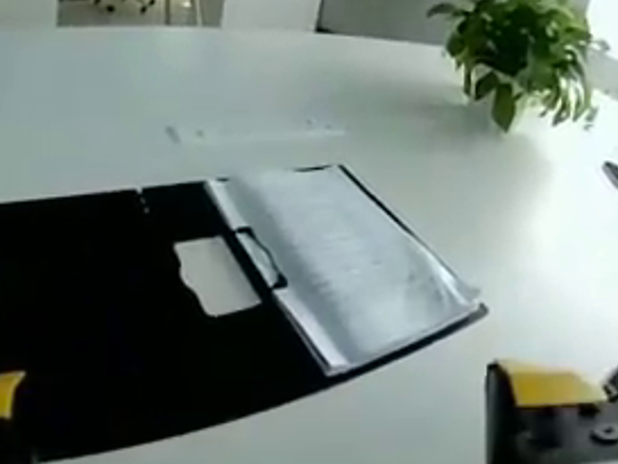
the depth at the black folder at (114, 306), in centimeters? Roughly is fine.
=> 41 centimeters from the camera.
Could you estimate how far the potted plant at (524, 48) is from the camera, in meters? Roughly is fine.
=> 0.87 meters.
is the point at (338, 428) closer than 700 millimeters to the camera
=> Yes
